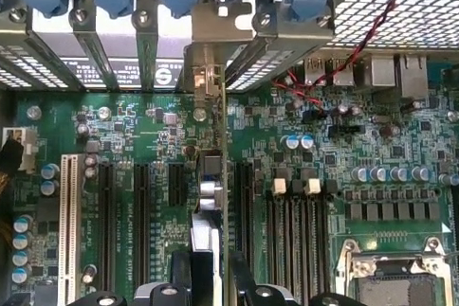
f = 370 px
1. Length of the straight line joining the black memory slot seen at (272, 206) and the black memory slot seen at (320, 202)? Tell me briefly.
Straight line: 29 mm.
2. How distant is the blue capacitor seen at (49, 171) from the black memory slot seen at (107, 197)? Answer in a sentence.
I'd say 37 mm.
